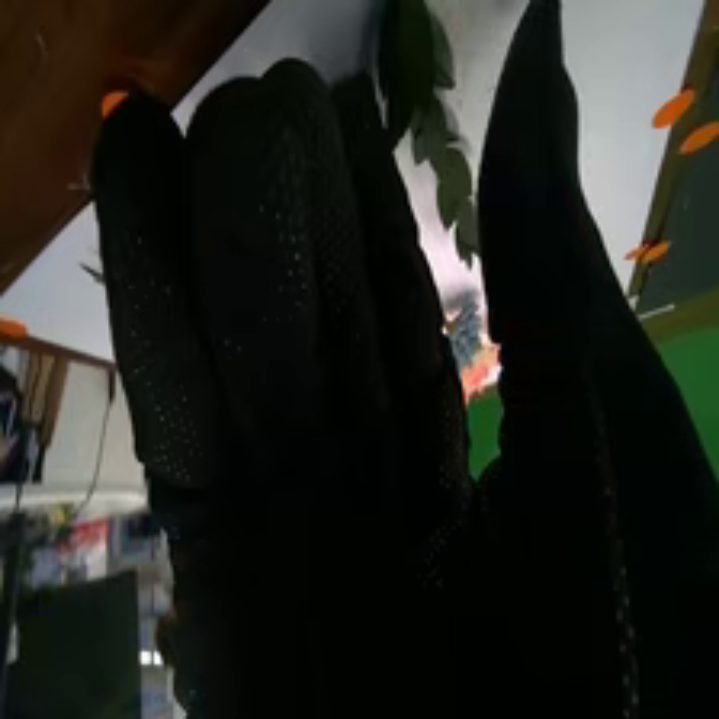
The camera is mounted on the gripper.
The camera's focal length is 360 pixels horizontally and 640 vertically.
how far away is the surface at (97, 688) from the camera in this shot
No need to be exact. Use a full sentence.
The distance from the camera to the surface at (97, 688) is 75 centimetres.

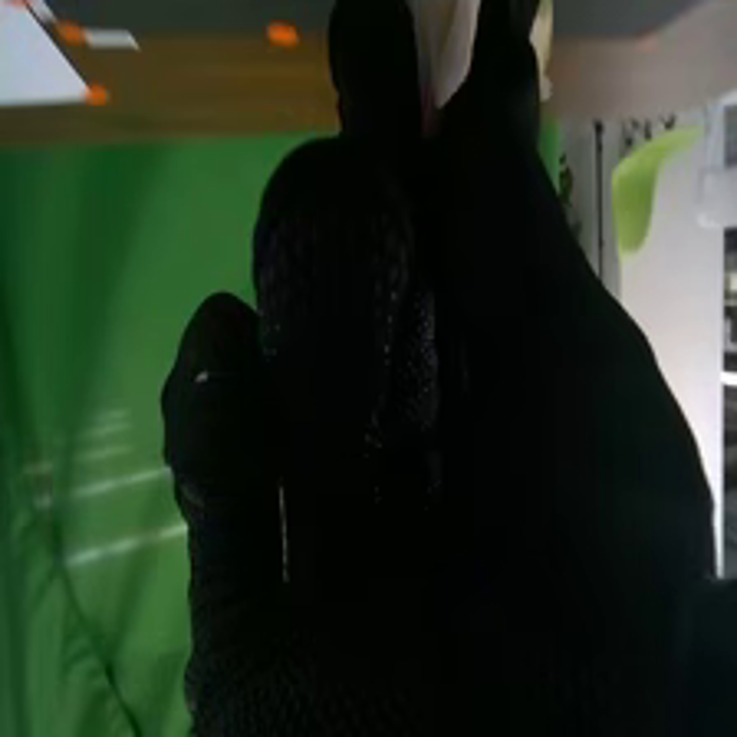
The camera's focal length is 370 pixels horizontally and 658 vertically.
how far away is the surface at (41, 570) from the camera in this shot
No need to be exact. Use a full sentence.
The distance from the camera to the surface at (41, 570) is 106 centimetres.

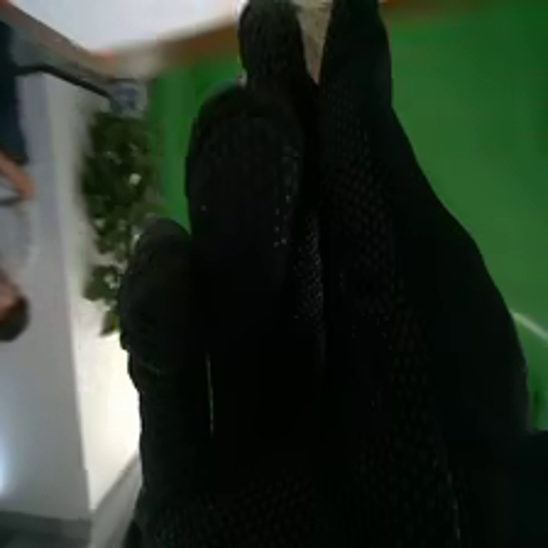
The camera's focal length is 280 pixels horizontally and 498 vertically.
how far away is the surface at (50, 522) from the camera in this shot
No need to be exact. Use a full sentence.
The distance from the camera to the surface at (50, 522) is 278 centimetres.

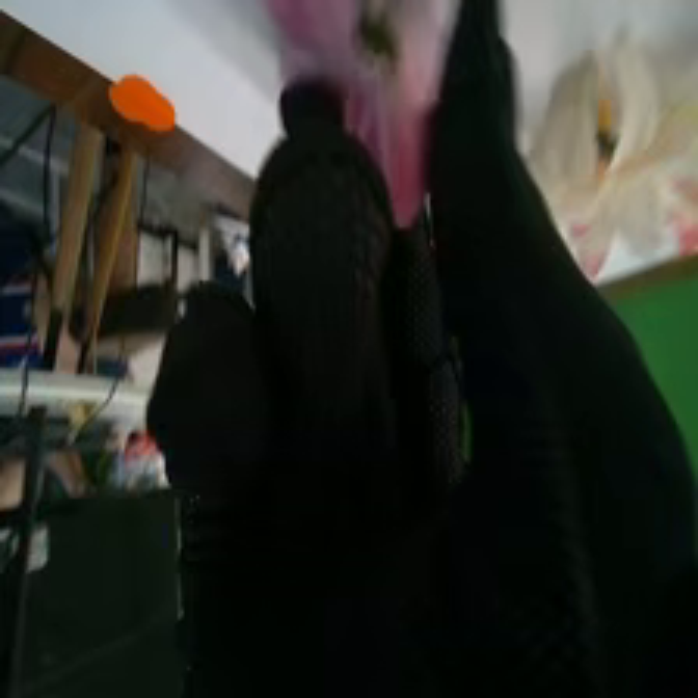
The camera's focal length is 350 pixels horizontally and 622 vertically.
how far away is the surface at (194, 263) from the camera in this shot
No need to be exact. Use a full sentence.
The distance from the camera to the surface at (194, 263) is 215 centimetres.

